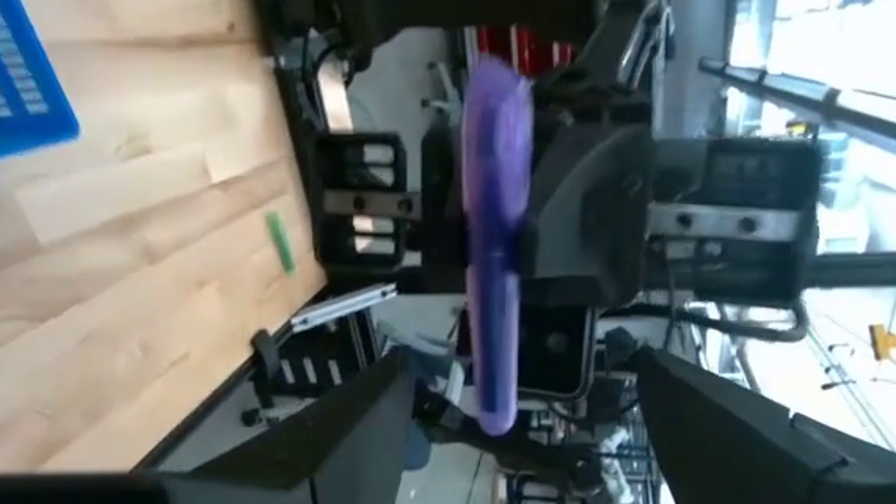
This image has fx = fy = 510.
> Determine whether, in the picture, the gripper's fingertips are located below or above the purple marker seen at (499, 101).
Below.
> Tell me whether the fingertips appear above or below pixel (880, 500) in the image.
Above.
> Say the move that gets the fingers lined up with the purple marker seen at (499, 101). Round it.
1 cm to the left, 6 cm up.
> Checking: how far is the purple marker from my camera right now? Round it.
10 cm.
